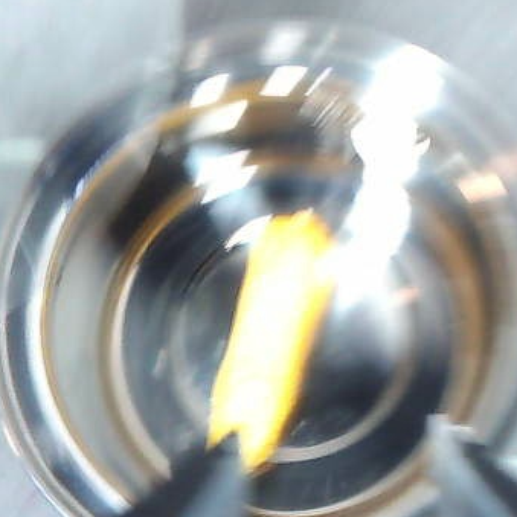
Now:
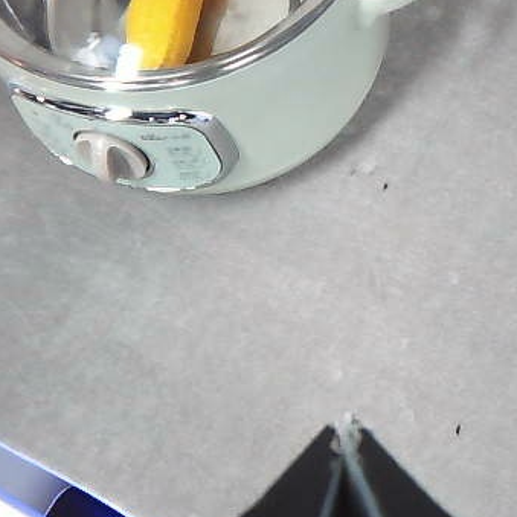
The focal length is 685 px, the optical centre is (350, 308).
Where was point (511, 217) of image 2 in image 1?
out of view
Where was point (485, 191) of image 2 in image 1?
out of view
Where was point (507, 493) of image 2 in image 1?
out of view
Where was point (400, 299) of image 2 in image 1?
out of view
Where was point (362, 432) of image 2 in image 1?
on the gripper
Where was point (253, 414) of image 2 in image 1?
out of view
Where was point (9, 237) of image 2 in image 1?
out of view
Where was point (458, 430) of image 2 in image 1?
out of view
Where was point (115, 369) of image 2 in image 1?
out of view
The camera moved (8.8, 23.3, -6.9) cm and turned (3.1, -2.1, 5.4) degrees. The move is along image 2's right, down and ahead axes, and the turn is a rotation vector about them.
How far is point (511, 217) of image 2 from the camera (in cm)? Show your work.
Match in image 1: out of view, so can't triangulate
Depth by eye ≈ 45.0 cm
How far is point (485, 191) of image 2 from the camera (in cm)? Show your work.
Match in image 1: out of view, so can't triangulate
Depth by eye ≈ 45.5 cm
